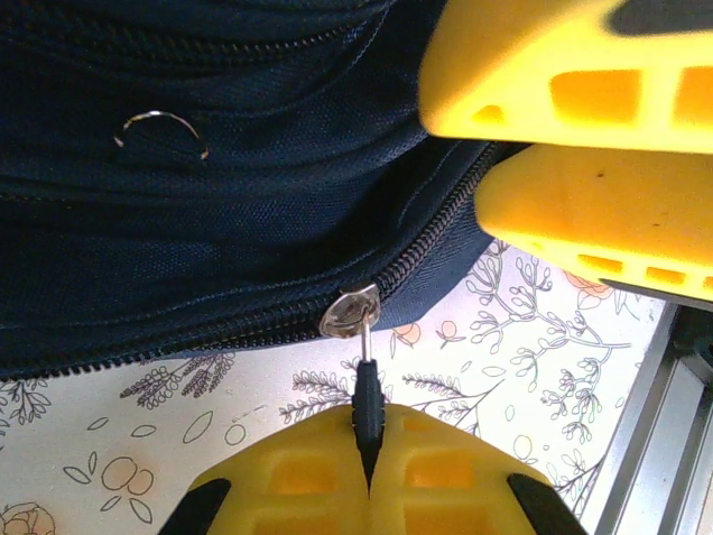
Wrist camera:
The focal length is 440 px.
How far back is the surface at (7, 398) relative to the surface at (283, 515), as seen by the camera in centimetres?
5.8 cm.
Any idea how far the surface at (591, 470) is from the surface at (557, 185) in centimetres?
14.1 cm.
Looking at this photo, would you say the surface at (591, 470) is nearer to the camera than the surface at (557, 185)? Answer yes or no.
No.
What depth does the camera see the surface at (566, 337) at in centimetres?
19.2 cm.
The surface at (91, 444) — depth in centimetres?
12.1 cm.
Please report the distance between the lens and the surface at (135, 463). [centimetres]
12.3 cm.
